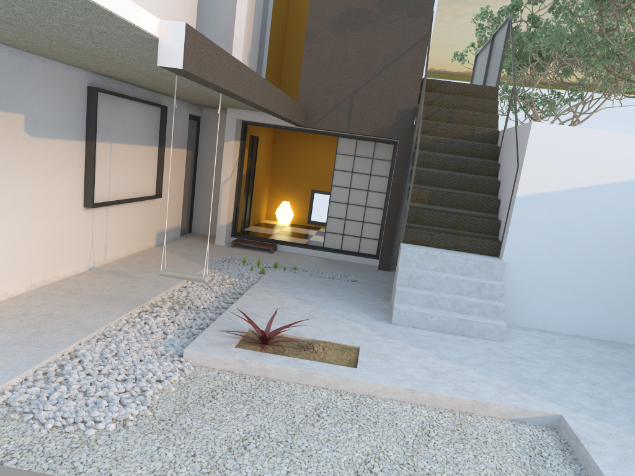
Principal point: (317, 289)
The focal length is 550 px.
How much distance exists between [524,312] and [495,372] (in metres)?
1.83

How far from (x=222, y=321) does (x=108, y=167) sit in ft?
9.05

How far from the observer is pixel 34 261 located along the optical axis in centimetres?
536

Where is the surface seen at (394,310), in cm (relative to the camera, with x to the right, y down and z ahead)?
(80, 21, 567)

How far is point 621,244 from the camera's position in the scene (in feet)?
19.6

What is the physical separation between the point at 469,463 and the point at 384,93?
6017mm

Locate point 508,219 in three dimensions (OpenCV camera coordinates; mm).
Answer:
(2158, -793, 6196)

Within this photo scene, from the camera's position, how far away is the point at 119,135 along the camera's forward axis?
21.7 feet

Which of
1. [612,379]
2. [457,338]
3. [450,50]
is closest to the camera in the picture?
[612,379]

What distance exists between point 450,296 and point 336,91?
3.86 metres

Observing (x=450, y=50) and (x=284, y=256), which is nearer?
(x=284, y=256)

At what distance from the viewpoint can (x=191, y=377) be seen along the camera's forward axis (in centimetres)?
404

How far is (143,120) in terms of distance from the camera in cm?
718

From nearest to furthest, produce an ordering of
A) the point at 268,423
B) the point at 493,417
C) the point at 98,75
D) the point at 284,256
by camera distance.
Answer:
1. the point at 268,423
2. the point at 493,417
3. the point at 98,75
4. the point at 284,256

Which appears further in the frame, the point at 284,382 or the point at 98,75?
the point at 98,75

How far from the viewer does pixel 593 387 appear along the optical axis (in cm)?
467

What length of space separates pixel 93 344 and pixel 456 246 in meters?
4.07

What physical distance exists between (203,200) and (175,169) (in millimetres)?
1240

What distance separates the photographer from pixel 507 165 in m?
6.66

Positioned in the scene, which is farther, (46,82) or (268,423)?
(46,82)

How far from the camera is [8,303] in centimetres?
493

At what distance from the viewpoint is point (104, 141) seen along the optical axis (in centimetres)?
627

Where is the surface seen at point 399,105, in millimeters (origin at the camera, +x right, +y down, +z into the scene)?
(1185, -2684, 7953)
